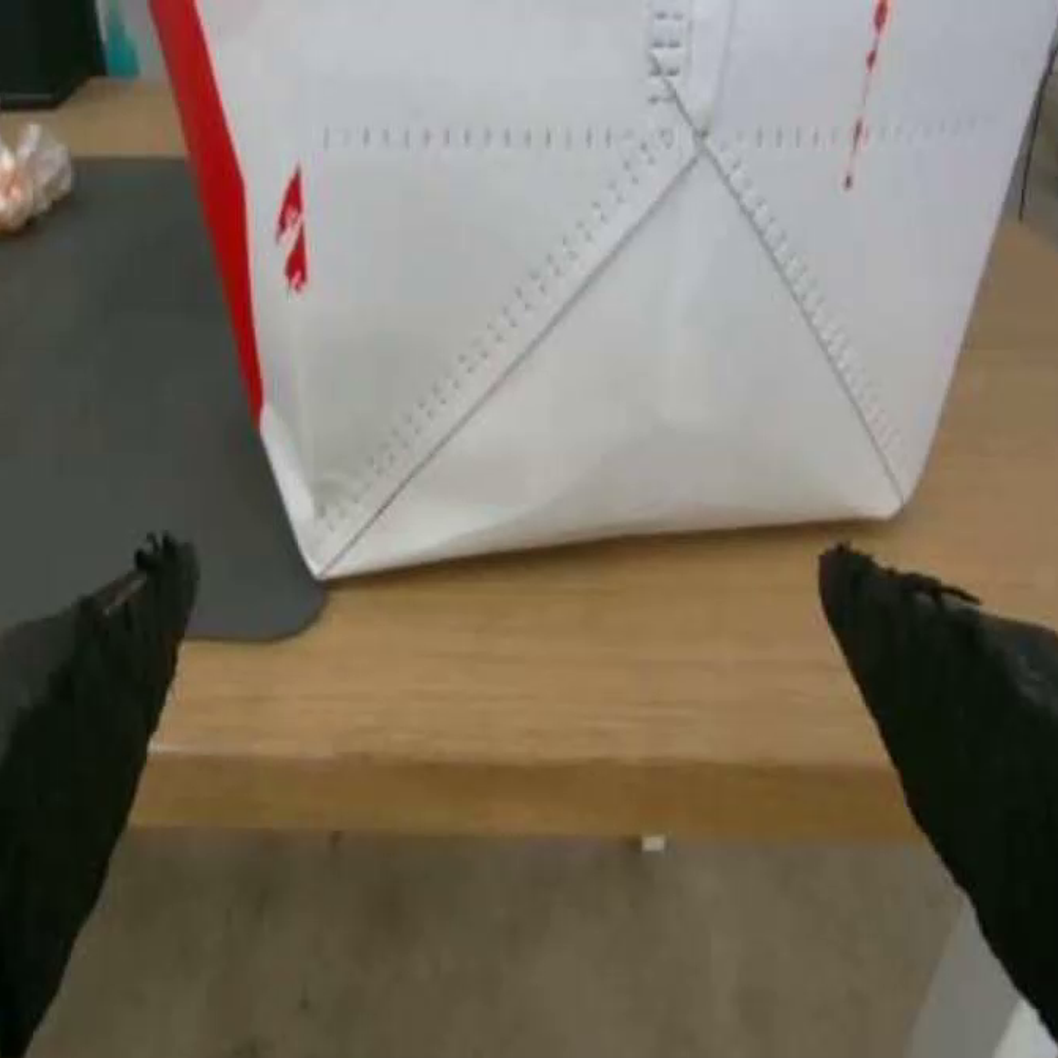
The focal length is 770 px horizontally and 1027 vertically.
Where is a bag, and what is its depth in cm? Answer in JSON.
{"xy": [609, 286], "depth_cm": 20.4}
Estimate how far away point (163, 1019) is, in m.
0.91
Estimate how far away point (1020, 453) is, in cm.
30.0
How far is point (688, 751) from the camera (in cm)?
20.6
